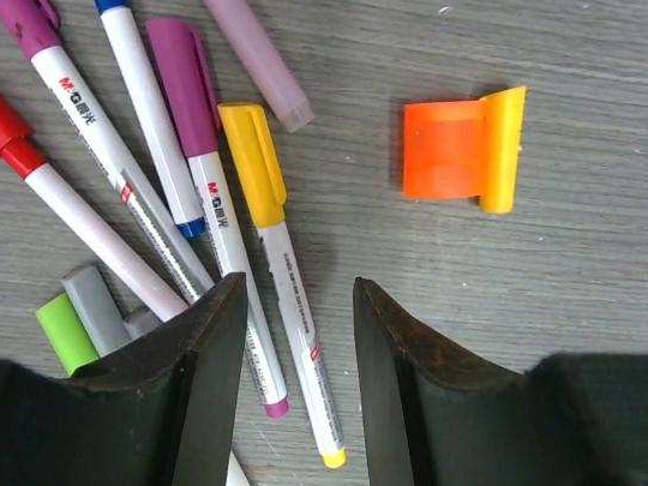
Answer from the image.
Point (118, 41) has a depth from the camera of 136 mm.
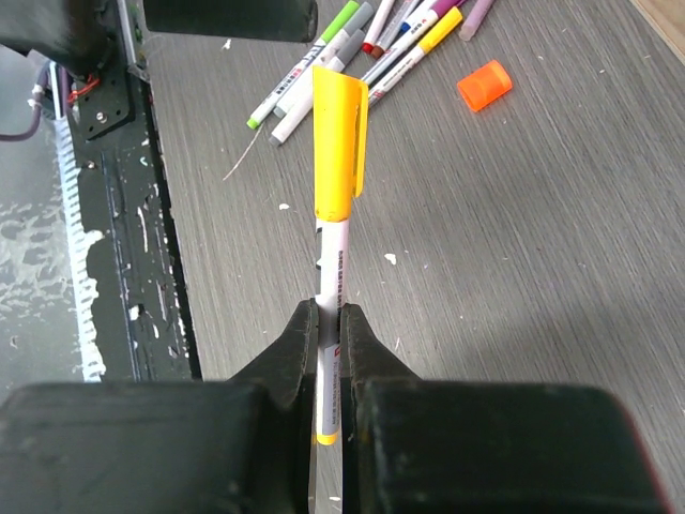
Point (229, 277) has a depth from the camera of 374 mm.
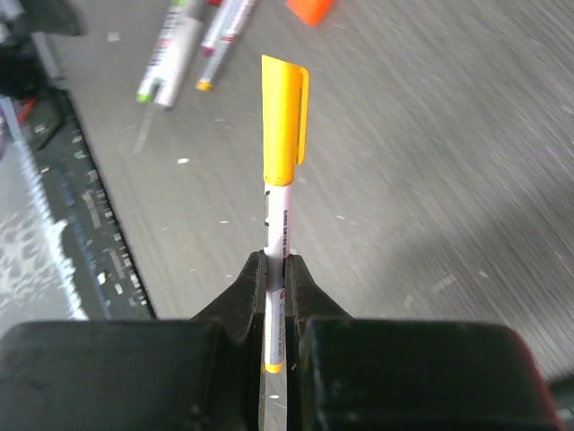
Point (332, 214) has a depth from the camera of 275 mm.
